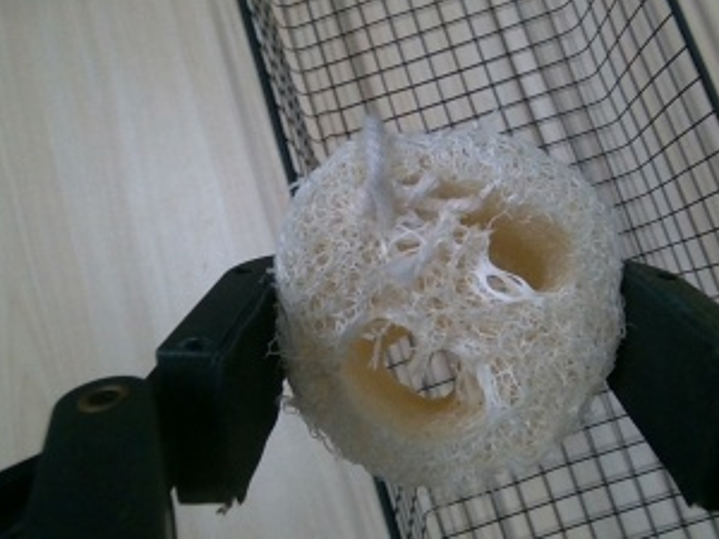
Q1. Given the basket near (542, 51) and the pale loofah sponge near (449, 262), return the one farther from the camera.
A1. the basket

